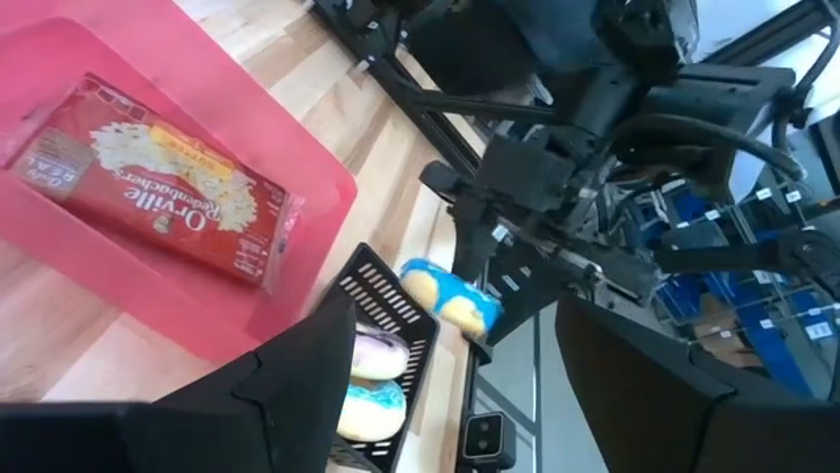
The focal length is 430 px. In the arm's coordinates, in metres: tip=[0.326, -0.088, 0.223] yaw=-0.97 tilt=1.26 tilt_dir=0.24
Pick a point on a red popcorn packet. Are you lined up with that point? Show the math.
Red popcorn packet: at (129, 172)
Going straight down, the gripper lands: below the picture
Error right in the picture: about -0.078 m
Error up in the picture: about 0.162 m
Picture right, in the arm's axes = (cos(yaw), sin(yaw)) = (cos(-0.97), sin(-0.97)) = (0.565, -0.825)
Picture up, in the arm's axes = (-sin(yaw), cos(yaw)) = (0.825, 0.565)
Move = error right * picture right + error up * picture up = -0.078 * (0.565, -0.825) + 0.162 * (0.825, 0.565) = (0.090, 0.156) m
New position = tip + move = (0.326, -0.088) + (0.090, 0.156) = (0.416, 0.068) m
Distance to move = sqrt(0.090^2 + 0.156^2) = 0.180 m
Lined up (within 0.02 m)? 0.180 >= 0.02, so no
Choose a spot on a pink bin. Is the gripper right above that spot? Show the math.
Pink bin: at (133, 41)
Going straight down, the gripper lands: below the picture
Error right in the picture: about -0.128 m
Error up in the picture: about 0.273 m
Picture right, in the arm's axes = (cos(yaw), sin(yaw)) = (cos(-0.97), sin(-0.97)) = (0.565, -0.825)
Picture up, in the arm's axes = (-sin(yaw), cos(yaw)) = (0.825, 0.565)
Move = error right * picture right + error up * picture up = -0.128 * (0.565, -0.825) + 0.273 * (0.825, 0.565) = (0.153, 0.260) m
New position = tip + move = (0.326, -0.088) + (0.153, 0.260) = (0.479, 0.172) m
Distance to move = sqrt(0.153^2 + 0.260^2) = 0.302 m
Lined up (within 0.02 m)? 0.302 >= 0.02, so no
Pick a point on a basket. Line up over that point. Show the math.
Basket: at (389, 310)
Going straight down, the gripper lands: below the picture
Error right in the picture: about 0.148 m
Error up in the picture: about 0.157 m
Picture right, in the arm's axes = (cos(yaw), sin(yaw)) = (cos(-0.97), sin(-0.97)) = (0.565, -0.825)
Picture up, in the arm's axes = (-sin(yaw), cos(yaw)) = (0.825, 0.565)
Move = error right * picture right + error up * picture up = 0.148 * (0.565, -0.825) + 0.157 * (0.825, 0.565) = (0.213, -0.033) m
New position = tip + move = (0.326, -0.088) + (0.213, -0.033) = (0.539, -0.121) m
Distance to move = sqrt(0.213^2 + (-0.033)^2) = 0.216 m
Lined up before the move (within 0.02 m)? 0.216 >= 0.02, so no
